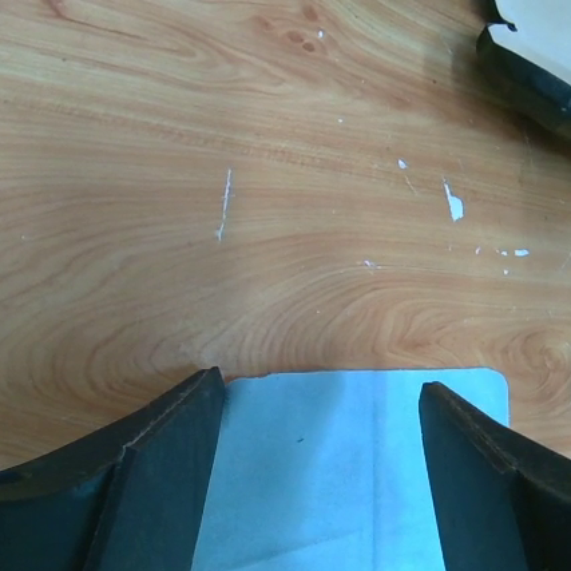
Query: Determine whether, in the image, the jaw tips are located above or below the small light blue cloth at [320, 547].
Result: above
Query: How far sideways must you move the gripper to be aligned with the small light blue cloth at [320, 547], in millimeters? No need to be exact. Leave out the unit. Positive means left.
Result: -2
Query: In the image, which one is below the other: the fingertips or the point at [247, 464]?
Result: the point at [247, 464]
